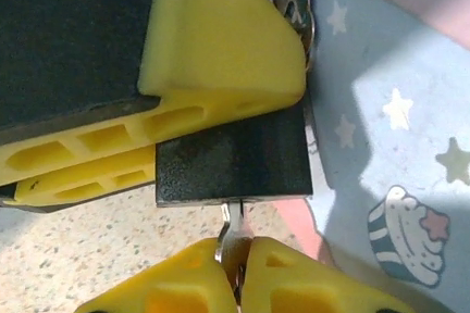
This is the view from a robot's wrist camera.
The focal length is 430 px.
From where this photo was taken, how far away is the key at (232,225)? 8.8 centimetres
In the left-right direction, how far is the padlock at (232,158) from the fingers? left 0.2 centimetres
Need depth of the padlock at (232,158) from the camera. 8.6 centimetres
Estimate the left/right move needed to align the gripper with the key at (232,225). left 0.2 centimetres
